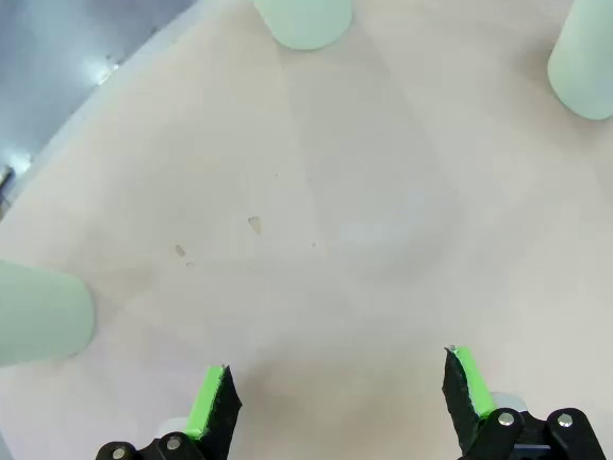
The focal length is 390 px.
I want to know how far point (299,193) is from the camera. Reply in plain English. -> In this image, the depth of point (299,193) is roughly 26.0cm.
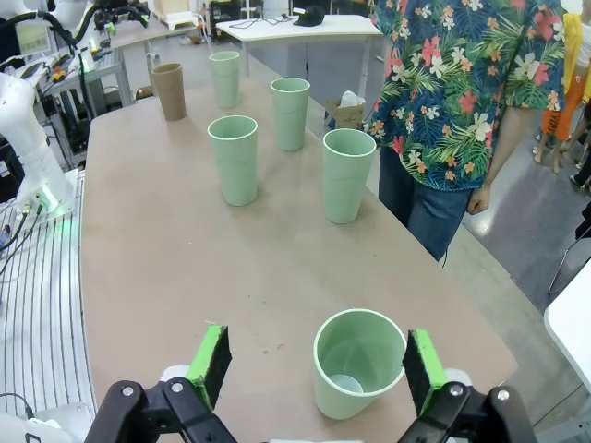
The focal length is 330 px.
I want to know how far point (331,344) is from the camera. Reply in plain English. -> In this image, the depth of point (331,344) is roughly 33.9cm.
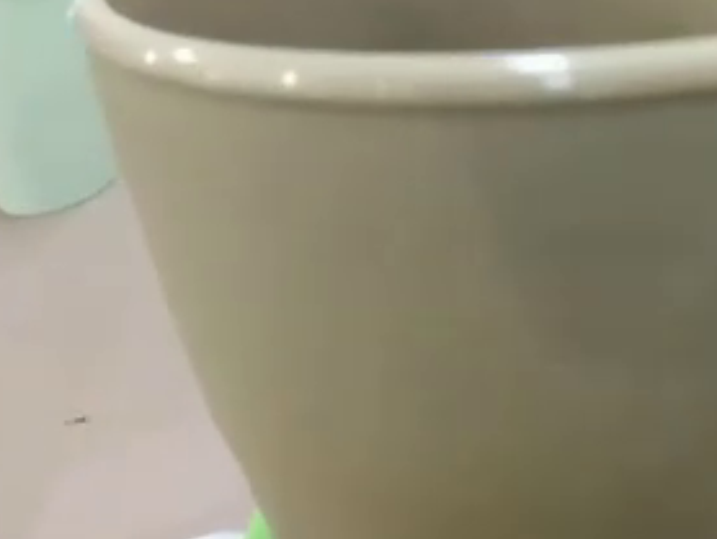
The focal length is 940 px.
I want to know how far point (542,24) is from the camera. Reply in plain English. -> In this image, the depth of point (542,24) is roughly 11.2cm.
